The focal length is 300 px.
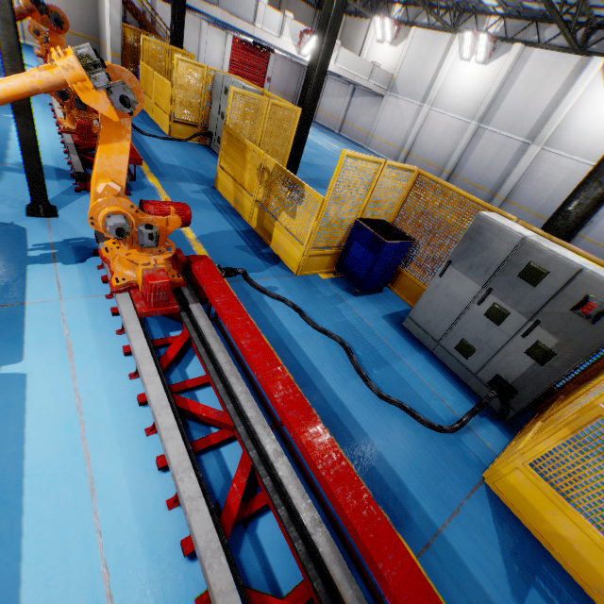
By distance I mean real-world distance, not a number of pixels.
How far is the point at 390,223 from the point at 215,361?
15.2 feet

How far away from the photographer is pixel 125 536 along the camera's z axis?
2133 mm

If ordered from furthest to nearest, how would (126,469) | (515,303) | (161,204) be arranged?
(515,303) → (161,204) → (126,469)

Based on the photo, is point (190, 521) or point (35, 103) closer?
point (190, 521)

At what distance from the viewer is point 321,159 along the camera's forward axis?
50.8 feet

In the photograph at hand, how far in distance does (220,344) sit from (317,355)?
145 cm

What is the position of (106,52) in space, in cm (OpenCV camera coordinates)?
(-975, -1243, 1504)

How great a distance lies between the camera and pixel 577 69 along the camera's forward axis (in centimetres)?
1520

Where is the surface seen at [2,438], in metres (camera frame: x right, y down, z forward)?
(-2.33, 1.06, 2.35)

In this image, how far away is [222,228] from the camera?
6176 mm

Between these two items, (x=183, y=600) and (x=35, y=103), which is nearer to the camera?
(x=183, y=600)

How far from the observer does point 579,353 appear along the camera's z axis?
3590mm

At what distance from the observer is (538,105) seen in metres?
16.5

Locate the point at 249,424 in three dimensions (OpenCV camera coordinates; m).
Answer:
(-0.49, 1.13, 2.80)

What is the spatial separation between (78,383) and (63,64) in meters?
2.64

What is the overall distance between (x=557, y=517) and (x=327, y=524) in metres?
2.31

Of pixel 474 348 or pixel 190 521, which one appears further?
pixel 474 348

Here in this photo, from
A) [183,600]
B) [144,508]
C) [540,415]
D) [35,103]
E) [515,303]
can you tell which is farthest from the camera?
[35,103]

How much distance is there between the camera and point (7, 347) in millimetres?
2906

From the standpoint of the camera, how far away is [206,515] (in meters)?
2.05

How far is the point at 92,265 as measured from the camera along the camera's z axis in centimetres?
415

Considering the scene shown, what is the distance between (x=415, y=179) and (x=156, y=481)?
5.97m

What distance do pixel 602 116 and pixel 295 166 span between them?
1624 centimetres
